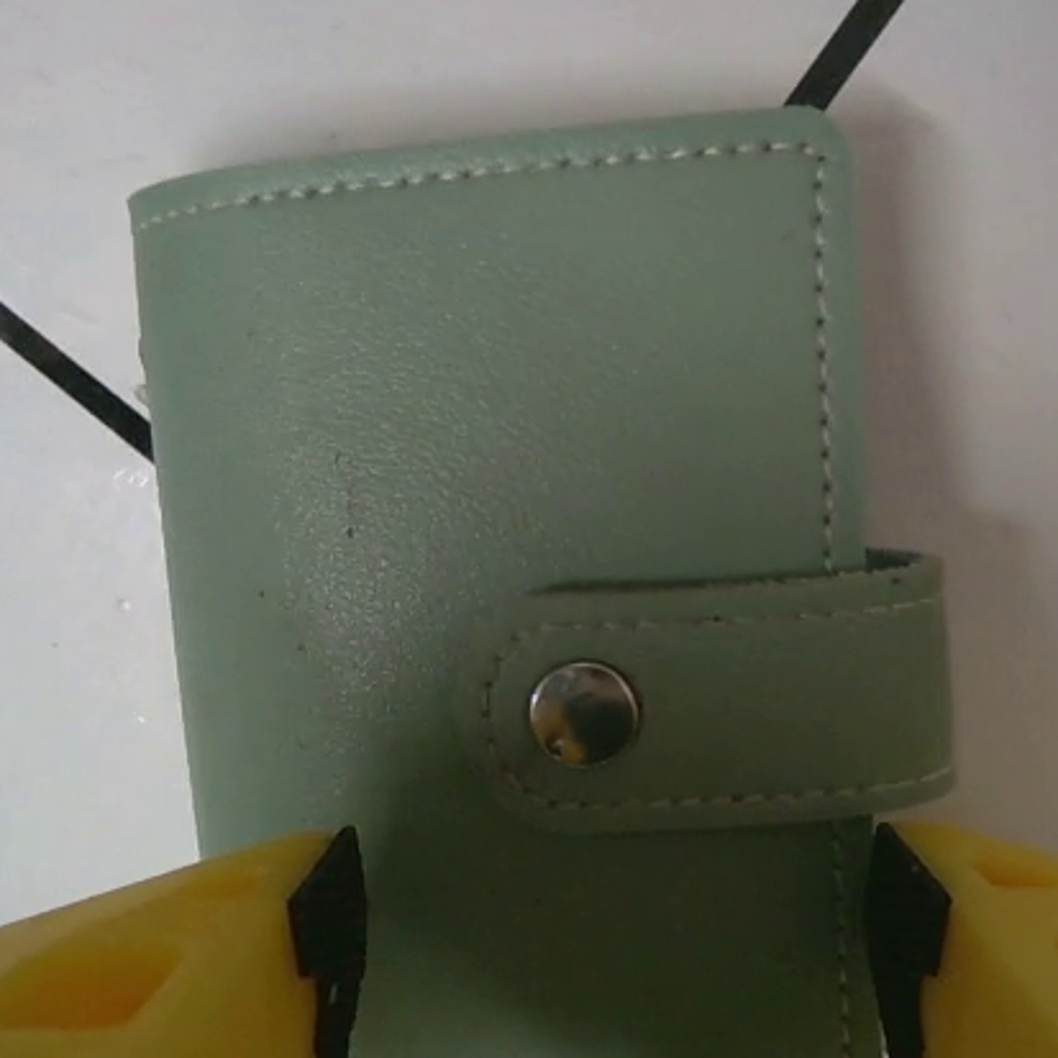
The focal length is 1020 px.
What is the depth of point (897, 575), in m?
0.09
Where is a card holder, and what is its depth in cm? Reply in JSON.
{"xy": [518, 449], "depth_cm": 9.1}
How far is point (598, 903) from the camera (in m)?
0.09
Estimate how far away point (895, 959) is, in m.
0.09
